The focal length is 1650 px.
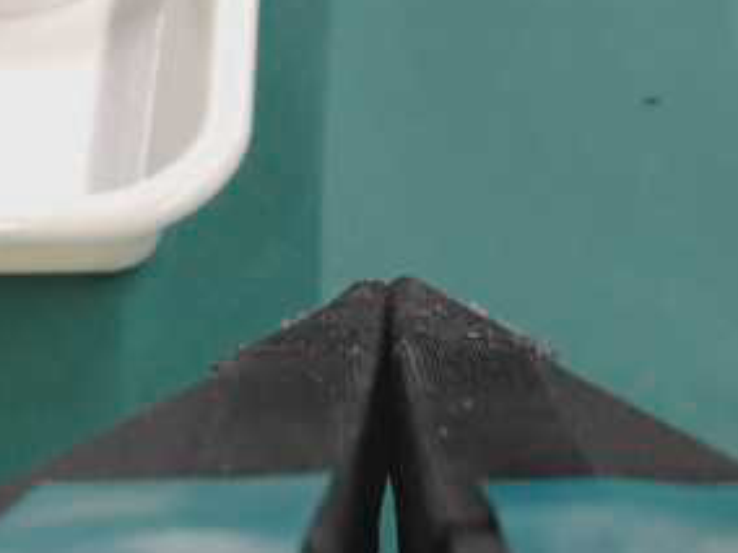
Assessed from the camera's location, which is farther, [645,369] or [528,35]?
[528,35]

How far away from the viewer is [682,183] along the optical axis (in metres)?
0.354

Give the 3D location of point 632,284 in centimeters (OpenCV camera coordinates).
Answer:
(5.3, 0.2, 33.3)

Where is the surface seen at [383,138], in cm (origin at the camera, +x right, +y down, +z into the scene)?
(0.3, -3.0, 36.2)

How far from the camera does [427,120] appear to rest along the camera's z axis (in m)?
0.366

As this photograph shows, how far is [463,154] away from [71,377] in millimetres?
100

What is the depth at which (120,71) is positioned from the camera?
1.234 ft

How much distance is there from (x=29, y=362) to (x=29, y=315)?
0.040 feet

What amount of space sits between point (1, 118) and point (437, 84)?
3.85 inches

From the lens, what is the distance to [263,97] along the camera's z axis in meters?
0.371

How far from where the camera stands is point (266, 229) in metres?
0.343

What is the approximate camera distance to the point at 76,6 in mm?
390

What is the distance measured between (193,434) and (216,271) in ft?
0.748

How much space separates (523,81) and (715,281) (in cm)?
7.0

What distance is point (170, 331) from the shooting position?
0.324 metres

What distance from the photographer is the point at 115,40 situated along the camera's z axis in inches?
15.08

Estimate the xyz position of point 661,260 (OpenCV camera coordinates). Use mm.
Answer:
(60, -3, 338)

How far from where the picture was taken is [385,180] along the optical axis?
353 millimetres
